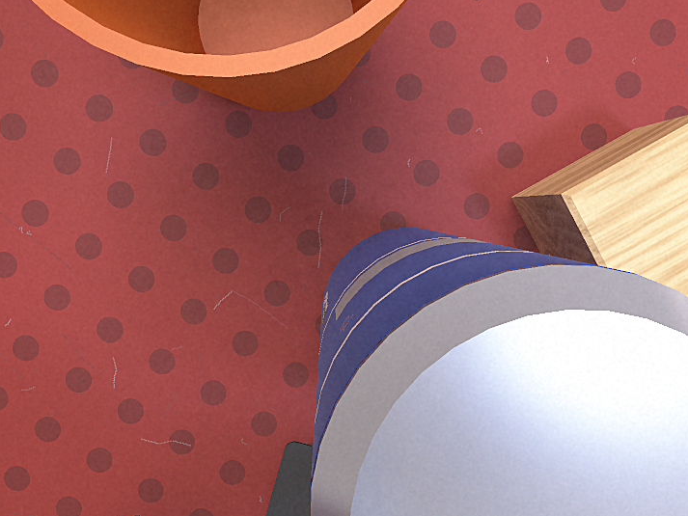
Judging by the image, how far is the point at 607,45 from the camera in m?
0.19

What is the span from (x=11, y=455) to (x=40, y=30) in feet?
0.44

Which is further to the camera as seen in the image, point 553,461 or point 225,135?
point 225,135

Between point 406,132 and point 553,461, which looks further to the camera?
point 406,132

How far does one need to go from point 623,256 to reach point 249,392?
0.386ft

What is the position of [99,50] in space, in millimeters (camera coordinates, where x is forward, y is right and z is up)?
(185, -75, 63)

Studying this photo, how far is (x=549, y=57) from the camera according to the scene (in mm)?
189

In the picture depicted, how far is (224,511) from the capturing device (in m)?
0.20

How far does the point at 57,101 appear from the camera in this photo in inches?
7.33

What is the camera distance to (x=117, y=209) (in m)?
0.19

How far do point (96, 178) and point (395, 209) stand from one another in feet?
0.31

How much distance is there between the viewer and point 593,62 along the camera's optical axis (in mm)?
189

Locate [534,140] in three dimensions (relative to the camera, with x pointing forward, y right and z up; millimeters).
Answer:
(191, 60, 37)

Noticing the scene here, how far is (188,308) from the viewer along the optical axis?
0.631 feet

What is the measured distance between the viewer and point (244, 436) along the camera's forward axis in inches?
7.72

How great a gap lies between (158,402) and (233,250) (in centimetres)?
5.5

